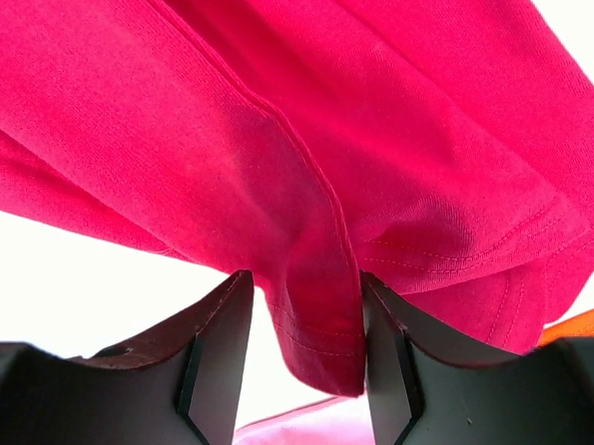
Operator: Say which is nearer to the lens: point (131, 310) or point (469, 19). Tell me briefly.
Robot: Measured from the camera, the closer of point (131, 310) and point (469, 19) is point (469, 19).
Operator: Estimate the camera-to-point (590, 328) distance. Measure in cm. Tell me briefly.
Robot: The range from the camera to point (590, 328) is 20.9 cm.
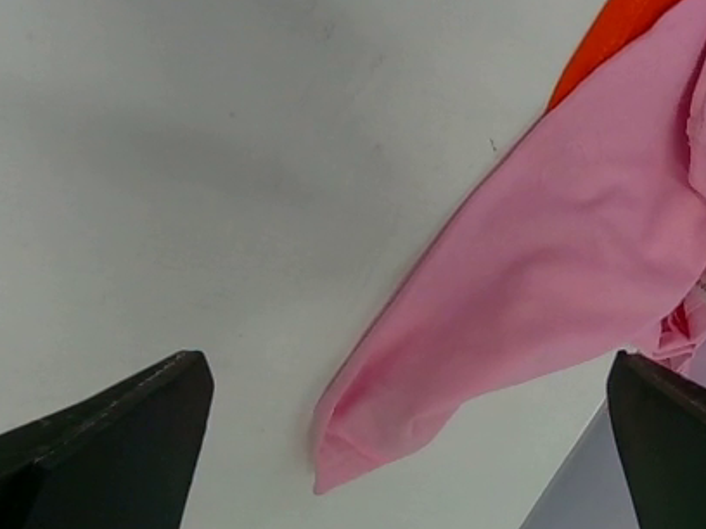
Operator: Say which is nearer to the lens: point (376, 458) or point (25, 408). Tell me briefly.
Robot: Measured from the camera, the closer of point (376, 458) and point (25, 408) is point (25, 408).
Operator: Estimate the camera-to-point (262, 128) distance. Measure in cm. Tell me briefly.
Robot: The range from the camera to point (262, 128) is 22.9 cm.
